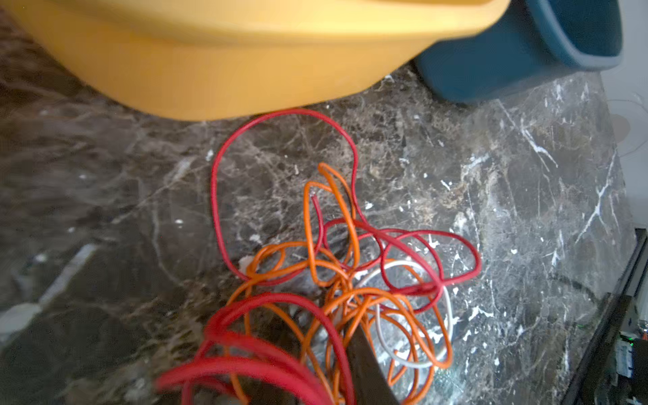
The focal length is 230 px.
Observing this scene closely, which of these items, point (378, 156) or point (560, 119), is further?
point (560, 119)

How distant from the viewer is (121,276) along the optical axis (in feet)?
0.24

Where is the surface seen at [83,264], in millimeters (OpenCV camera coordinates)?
(-74, 18, 70)

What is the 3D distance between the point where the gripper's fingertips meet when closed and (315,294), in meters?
0.01

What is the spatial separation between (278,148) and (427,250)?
0.349 feet

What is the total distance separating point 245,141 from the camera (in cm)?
9.6

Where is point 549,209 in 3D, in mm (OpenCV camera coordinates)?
(234, 7, 232)

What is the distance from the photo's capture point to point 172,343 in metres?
0.08

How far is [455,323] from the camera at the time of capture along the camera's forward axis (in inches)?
5.83

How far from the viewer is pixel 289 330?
97 mm

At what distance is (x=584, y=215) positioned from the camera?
0.906ft

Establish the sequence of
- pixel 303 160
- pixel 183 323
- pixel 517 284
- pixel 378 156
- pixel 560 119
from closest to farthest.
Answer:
pixel 183 323 < pixel 303 160 < pixel 378 156 < pixel 517 284 < pixel 560 119

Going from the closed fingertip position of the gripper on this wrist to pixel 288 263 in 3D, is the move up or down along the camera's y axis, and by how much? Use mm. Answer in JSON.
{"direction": "up", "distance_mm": 26}

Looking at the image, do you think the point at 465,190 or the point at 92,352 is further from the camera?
the point at 465,190

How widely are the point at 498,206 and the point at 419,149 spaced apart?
3.88 inches

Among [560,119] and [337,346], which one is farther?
[560,119]

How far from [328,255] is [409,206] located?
0.213 ft

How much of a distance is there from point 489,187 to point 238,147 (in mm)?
192

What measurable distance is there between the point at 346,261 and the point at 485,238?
0.424ft

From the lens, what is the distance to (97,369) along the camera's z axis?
7.0 cm

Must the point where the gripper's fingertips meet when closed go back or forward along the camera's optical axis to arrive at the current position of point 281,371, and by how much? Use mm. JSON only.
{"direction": "back", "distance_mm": 40}

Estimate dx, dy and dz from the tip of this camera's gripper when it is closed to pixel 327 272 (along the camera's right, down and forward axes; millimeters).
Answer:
(4, -20, 14)

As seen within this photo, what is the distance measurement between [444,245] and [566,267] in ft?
0.66

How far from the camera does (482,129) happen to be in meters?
0.19

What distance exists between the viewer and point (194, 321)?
8.2cm

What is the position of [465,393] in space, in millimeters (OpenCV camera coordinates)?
(94, 116, 147)

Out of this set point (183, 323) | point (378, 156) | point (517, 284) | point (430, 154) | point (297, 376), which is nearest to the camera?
point (297, 376)
